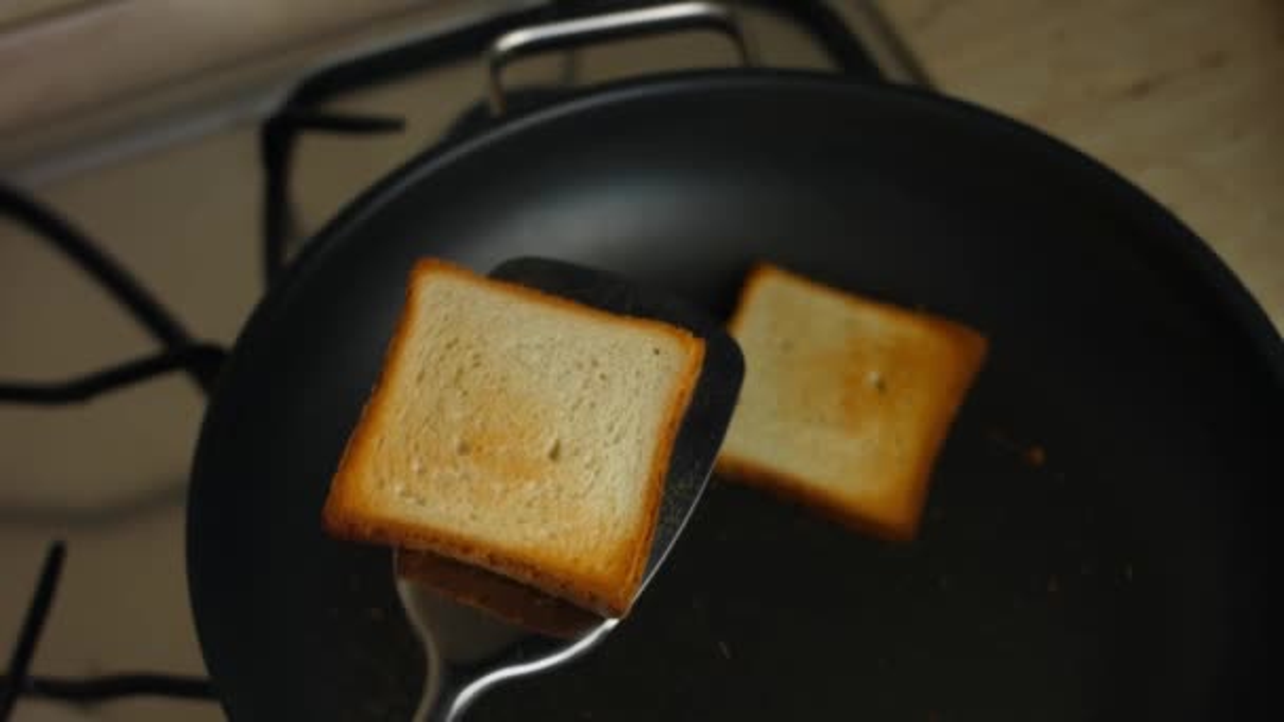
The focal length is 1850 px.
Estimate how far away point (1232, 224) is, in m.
0.669
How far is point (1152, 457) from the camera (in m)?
0.629
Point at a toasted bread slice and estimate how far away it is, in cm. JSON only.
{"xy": [518, 438], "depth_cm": 58.8}
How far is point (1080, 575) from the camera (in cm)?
61.8
